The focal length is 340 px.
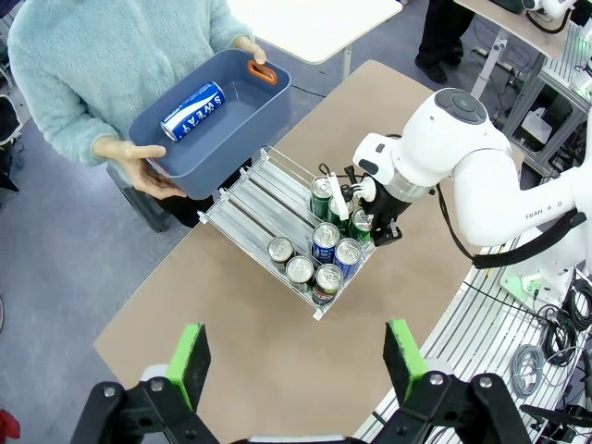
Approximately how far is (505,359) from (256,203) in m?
0.809

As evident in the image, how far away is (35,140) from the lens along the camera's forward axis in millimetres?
2155

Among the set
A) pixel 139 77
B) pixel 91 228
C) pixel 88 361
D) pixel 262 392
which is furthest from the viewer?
pixel 91 228

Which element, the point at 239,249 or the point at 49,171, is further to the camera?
the point at 49,171

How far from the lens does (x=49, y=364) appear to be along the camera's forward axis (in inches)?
57.04

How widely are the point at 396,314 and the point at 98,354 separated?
1.614 m

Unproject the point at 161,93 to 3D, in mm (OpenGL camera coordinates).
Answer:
(-286, 274, -624)

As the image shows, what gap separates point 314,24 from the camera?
3.630 feet

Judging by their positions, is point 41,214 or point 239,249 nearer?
point 239,249

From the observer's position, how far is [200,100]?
60.9 cm

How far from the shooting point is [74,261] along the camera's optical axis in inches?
67.34

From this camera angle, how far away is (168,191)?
595 mm

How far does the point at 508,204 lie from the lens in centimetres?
35.4

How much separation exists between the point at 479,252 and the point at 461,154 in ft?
1.534

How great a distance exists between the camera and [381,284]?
72.6 cm

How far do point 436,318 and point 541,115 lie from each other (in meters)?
1.801

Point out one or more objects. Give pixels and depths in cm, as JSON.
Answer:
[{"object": "dark blue bin", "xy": [175, 162], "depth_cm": 61.7}, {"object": "dispenser", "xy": [245, 203], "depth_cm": 81.3}]

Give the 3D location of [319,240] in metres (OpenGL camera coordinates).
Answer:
(0.041, -0.031, -0.622)
